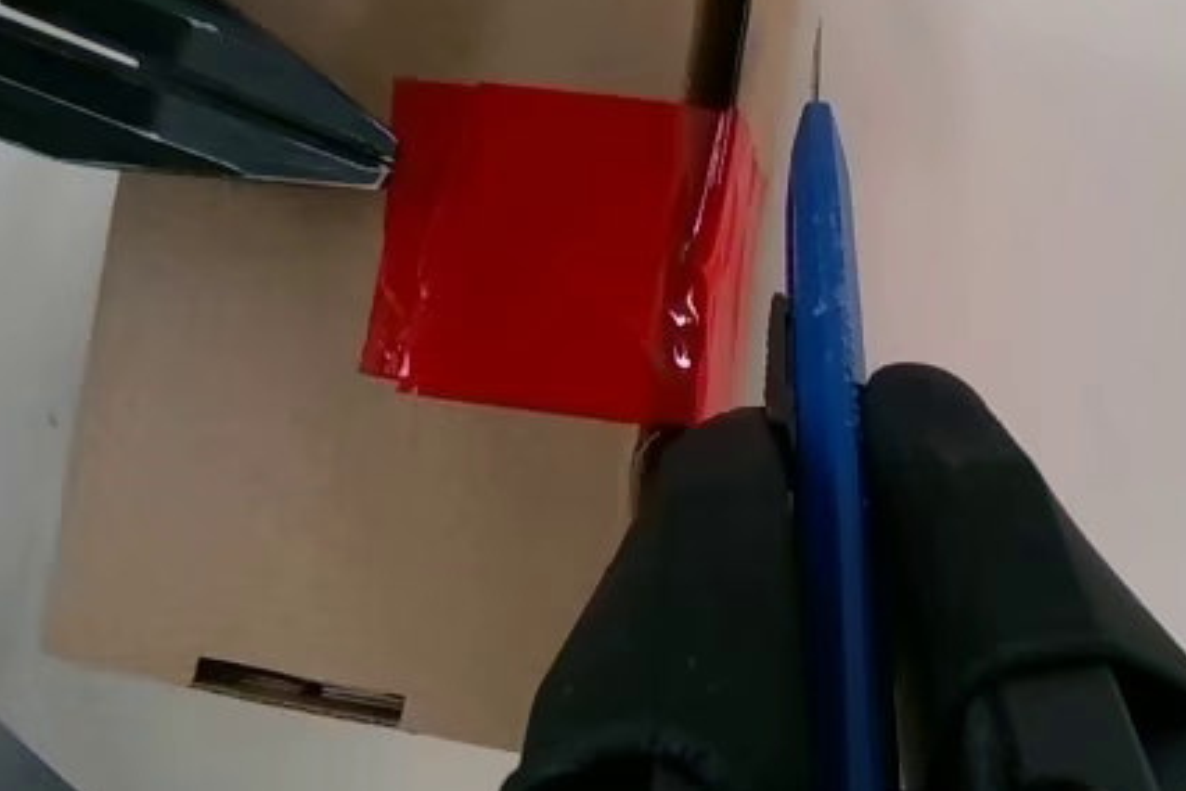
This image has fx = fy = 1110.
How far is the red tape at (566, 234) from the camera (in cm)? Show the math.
Real size ≈ 4.2 cm
Edges: (544, 413), (584, 93)
Size in pixels = √((584 - 544)² + (413 - 93)²) = 322 px
Distance from the camera = focal length × real size / size in pixels = 1110 × 4.2 / 322 = 14.5 cm
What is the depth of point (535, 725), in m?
0.061
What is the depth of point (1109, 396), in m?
0.197
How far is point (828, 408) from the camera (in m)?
0.083
